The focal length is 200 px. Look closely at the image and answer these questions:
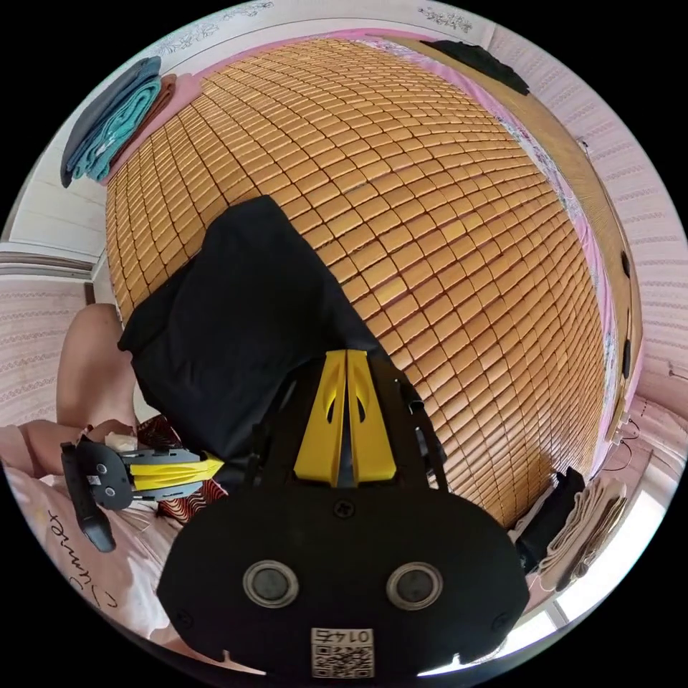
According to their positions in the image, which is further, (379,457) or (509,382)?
(509,382)

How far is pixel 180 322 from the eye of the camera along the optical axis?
0.655ft

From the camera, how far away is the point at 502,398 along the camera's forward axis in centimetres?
24.2

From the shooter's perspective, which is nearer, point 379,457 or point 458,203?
point 379,457

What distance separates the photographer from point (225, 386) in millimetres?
212

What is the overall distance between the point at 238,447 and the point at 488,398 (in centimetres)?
35.0

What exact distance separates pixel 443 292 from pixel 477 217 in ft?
0.441

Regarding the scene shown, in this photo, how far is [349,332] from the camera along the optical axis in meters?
0.209

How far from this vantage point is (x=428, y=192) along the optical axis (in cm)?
20.3

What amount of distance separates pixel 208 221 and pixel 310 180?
139 mm

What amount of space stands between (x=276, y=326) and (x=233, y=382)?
84 mm

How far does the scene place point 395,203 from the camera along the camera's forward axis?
0.668ft

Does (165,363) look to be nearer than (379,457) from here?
No

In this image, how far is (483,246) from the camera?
0.705 ft

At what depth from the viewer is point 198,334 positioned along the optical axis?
202 millimetres

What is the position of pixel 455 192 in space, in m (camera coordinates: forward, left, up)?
(0.203, -0.152, 0.220)

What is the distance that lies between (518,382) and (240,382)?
0.389 meters

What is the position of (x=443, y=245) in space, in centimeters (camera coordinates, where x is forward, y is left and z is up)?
(21.3, -12.0, 13.0)

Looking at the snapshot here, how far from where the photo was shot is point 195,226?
19.0 cm

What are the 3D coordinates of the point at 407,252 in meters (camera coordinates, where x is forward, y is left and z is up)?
(0.212, -0.071, 0.114)

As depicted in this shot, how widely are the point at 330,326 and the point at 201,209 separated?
0.240 metres
